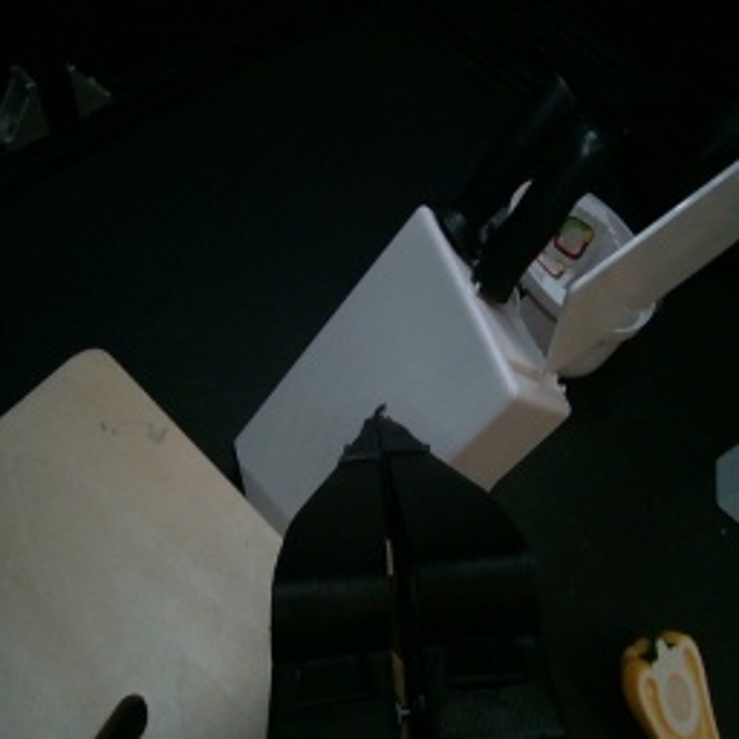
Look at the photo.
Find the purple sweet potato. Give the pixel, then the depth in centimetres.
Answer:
I don't see the purple sweet potato anywhere in the frame.
